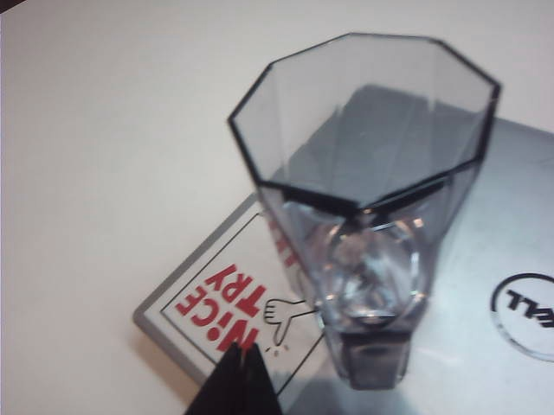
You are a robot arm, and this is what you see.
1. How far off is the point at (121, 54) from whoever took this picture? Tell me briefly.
Maybe 44.5 cm.
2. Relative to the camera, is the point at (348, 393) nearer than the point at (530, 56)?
yes
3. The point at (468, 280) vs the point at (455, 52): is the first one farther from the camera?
no
